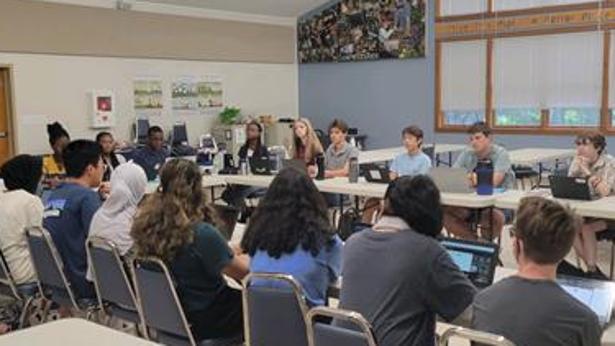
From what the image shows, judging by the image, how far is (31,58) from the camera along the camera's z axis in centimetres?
925

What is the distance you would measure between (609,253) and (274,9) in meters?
8.26

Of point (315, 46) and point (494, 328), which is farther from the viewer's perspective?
point (315, 46)

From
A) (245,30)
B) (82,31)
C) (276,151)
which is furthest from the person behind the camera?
(245,30)

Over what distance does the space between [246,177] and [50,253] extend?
3.09 metres

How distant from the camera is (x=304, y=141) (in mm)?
6537

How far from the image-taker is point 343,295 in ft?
7.35

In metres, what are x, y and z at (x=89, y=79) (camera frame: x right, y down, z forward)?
(-3.40, -1.46, 9.91)

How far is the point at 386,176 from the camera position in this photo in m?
5.68

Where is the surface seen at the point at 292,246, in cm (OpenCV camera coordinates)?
(-6, 30, 263)

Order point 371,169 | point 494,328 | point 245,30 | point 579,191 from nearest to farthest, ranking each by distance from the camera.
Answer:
point 494,328
point 579,191
point 371,169
point 245,30

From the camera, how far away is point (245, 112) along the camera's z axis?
12342 millimetres

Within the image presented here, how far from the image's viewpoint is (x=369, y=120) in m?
12.4

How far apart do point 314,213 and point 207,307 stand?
0.65 meters

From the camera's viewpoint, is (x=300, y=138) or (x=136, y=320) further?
(x=300, y=138)

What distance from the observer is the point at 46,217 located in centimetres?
363

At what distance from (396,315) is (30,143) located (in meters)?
8.48

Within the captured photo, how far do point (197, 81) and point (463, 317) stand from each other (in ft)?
32.4

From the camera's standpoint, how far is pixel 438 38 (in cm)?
1135

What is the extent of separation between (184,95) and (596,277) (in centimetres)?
959

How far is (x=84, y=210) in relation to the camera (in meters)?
3.57

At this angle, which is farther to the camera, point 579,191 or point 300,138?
point 300,138

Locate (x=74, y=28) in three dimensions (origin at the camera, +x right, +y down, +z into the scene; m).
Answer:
(-3.54, -2.19, 9.65)
